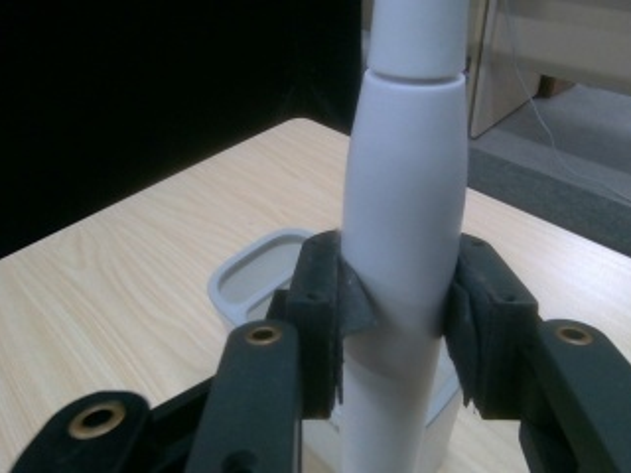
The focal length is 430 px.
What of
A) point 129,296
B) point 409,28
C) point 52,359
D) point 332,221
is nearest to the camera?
point 409,28

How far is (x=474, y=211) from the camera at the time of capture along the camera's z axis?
45.0 centimetres

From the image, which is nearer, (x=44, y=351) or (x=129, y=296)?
(x=44, y=351)

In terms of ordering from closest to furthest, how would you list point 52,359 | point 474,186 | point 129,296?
1. point 52,359
2. point 129,296
3. point 474,186

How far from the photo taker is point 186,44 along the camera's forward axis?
1.03m

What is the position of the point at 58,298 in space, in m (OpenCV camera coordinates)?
(-0.239, 0.058, 0.420)

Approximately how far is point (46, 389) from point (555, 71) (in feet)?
5.22

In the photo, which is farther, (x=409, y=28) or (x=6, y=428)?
(x=6, y=428)

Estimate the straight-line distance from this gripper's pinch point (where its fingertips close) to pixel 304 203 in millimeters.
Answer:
381

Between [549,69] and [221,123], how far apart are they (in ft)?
3.59

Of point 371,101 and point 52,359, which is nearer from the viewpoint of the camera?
point 371,101

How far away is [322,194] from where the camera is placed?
1.641 feet

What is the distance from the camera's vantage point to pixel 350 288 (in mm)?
87

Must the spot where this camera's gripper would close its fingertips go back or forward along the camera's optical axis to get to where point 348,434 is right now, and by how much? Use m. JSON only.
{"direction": "forward", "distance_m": 0.020}

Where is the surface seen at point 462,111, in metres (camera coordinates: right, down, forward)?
(0.026, -0.022, 0.073)

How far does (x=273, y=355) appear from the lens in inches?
2.56

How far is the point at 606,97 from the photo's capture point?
187.0 cm

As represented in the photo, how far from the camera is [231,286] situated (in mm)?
260

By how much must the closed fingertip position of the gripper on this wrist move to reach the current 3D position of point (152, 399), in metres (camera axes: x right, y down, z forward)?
(-0.139, 0.115, 0.219)

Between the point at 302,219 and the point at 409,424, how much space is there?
0.36 metres

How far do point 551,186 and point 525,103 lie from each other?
594 mm

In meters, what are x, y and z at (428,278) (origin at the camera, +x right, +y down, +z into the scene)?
(0.023, 0.009, 0.085)

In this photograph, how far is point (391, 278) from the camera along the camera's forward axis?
0.09m

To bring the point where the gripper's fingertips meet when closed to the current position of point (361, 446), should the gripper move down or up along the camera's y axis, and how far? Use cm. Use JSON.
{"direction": "down", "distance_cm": 5.6}

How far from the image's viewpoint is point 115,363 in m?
0.36

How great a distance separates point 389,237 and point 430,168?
0.050 feet

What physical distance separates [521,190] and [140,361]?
1.44m
